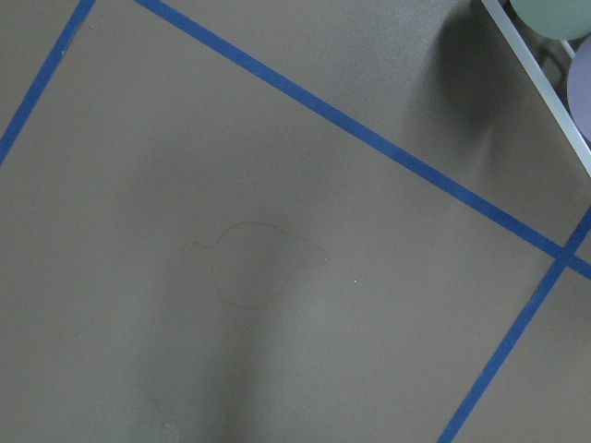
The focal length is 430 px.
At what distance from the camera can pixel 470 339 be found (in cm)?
31.9

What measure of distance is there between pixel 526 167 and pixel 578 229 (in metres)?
0.060

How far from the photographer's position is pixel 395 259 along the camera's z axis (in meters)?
0.316

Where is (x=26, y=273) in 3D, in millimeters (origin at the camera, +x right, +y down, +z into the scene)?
(-203, 40, 320)

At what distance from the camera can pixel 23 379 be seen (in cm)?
32.4

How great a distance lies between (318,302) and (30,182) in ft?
0.762

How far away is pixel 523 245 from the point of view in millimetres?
315

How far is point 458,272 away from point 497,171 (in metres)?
0.080

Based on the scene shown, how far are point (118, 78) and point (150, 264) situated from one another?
0.138 metres

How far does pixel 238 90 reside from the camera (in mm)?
311

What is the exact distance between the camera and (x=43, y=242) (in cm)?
31.8

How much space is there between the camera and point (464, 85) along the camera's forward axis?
309 millimetres

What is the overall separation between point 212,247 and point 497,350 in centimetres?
22.6

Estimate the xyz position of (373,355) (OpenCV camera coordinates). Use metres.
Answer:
(0.058, 0.102, 0.320)

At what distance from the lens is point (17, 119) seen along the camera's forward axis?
31.4cm

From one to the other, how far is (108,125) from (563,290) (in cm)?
35.8

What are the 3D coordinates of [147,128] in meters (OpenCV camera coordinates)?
(-0.109, -0.067, 0.313)

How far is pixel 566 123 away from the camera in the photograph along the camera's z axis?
30.5 cm
